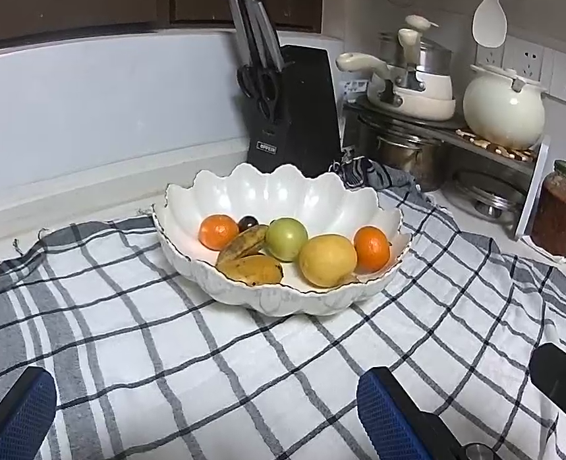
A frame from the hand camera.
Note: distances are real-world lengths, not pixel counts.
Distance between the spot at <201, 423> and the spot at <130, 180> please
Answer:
40.8 cm
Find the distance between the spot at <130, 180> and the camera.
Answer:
57.4 cm
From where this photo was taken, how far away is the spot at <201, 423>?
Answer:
27.6 cm
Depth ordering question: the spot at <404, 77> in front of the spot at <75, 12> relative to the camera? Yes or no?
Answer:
no
